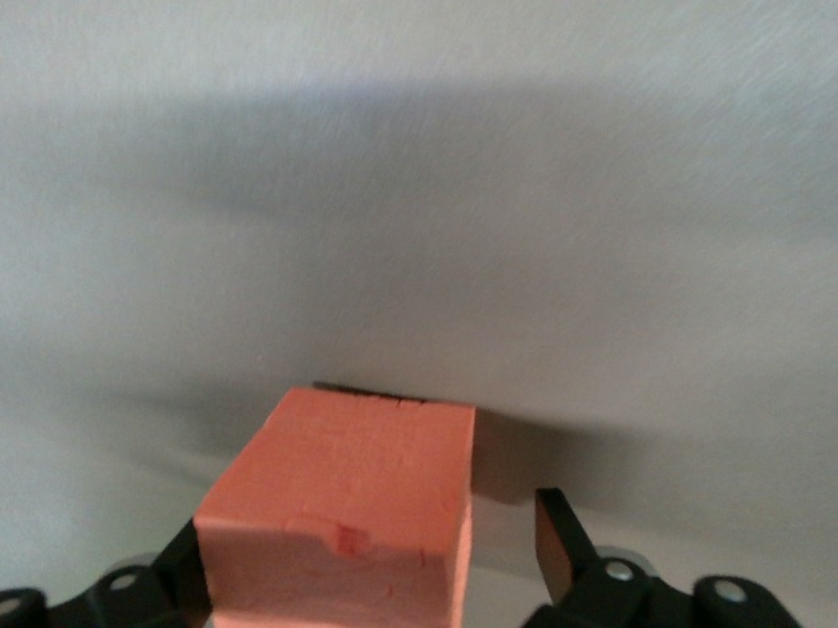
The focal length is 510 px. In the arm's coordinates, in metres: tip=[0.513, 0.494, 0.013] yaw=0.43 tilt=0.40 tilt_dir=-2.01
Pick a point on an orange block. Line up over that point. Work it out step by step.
Orange block: at (343, 513)
Spot straight below the gripper: (399, 481)
Error right in the picture: about 0.006 m (measured in the arm's xy plane; from this camera angle, the point appears left of the landing spot)
Error up in the picture: about 0.033 m (measured in the arm's xy plane; from this camera angle, the point appears below the landing spot)
Picture right, in the arm's axes = (cos(yaw), sin(yaw)) = (cos(0.43), sin(0.43)) = (0.909, 0.417)
Picture up, in the arm's axes = (-sin(yaw), cos(yaw)) = (-0.417, 0.909)
Move = error right * picture right + error up * picture up = 0.006 * (0.909, 0.417) + 0.033 * (-0.417, 0.909) = (-0.008, 0.032) m
Goal = tip + move = (0.513, 0.494) + (-0.008, 0.032) = (0.505, 0.526) m
Distance to move = sqrt((-0.008)^2 + 0.032^2) = 0.033 m
Lined up already (within 0.02 m)? 0.033 >= 0.02, so no
